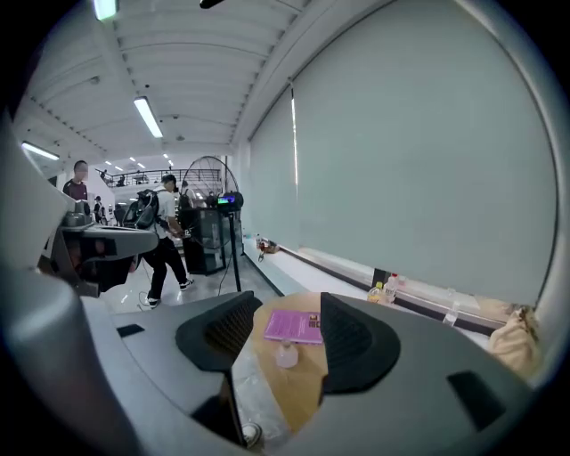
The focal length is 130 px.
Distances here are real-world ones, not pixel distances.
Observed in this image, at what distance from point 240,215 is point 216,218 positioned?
2.628ft

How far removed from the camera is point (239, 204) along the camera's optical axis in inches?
41.18

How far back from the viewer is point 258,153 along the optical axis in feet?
7.266

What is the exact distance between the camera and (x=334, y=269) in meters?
1.108

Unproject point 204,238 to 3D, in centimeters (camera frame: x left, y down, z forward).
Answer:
(125.6, 21.5, 185.2)

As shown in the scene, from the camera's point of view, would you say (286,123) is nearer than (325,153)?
No

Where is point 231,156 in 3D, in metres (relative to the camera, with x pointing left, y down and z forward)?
(1.617, -1.986, 3.498)

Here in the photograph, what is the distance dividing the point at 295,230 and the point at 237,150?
103.22 inches

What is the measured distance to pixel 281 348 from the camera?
383 millimetres

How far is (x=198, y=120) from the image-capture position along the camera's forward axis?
2.023 metres

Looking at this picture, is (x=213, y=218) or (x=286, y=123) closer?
(x=286, y=123)

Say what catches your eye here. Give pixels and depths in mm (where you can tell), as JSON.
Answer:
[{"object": "container", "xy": [286, 355]}, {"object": "pink book", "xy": [293, 325], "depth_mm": 491}]

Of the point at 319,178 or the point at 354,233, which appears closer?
the point at 354,233

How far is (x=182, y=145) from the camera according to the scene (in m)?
2.639

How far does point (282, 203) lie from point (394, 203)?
1196 millimetres

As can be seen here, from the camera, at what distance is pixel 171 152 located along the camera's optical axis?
2566mm

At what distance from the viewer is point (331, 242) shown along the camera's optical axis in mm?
996

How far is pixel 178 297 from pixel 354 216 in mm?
2032
